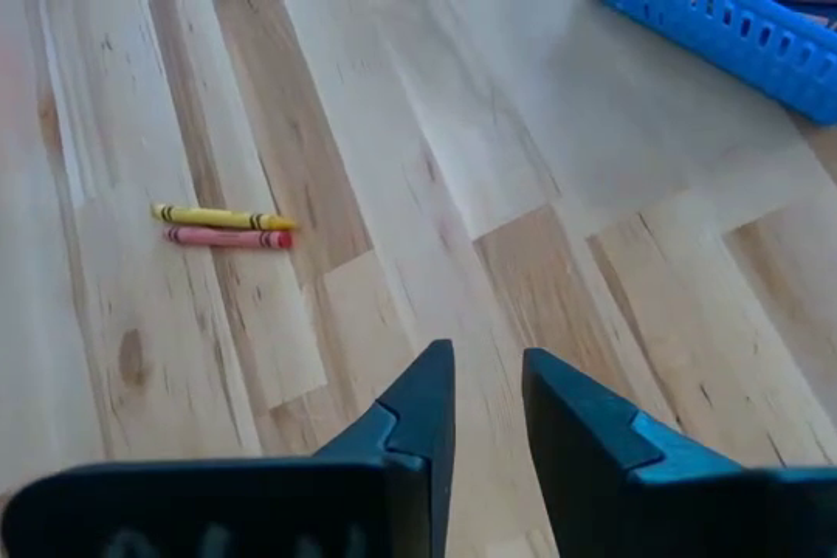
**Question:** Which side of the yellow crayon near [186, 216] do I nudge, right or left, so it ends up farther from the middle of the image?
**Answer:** right

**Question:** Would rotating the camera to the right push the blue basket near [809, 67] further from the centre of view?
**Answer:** no

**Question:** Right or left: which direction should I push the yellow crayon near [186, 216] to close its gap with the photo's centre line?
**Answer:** right

